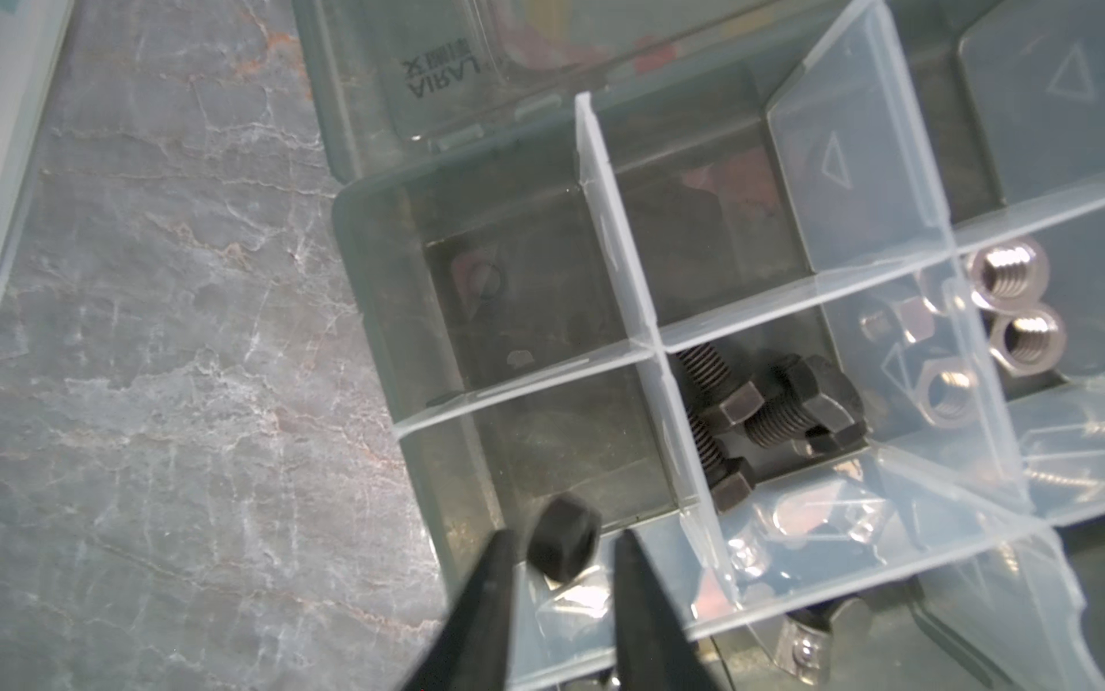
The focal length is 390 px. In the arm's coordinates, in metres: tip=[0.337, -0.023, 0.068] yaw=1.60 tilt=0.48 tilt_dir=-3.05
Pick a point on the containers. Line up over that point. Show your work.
Containers: pixel (537, 287)
Going straight down, the gripper lands at: (561, 473)
Offset right in the image: about -0.009 m
Offset up in the image: about 0.068 m
Image right, in the arm's axes = (cos(yaw), sin(yaw)) = (cos(1.60), sin(1.60)) = (-0.029, 1.000)
Image up, in the arm's axes = (-sin(yaw), cos(yaw)) = (-1.000, -0.029)
Move = offset right * image right + offset up * image up = -0.009 * (-0.029, 1.000) + 0.068 * (-1.000, -0.029) = (-0.068, -0.011) m
Goal = tip + move = (0.337, -0.023) + (-0.068, -0.011) = (0.269, -0.034) m
Distance to move = sqrt((-0.068)^2 + (-0.011)^2) = 0.069 m
Lined up before the move (within 0.02 m)? 0.069 >= 0.02, so no
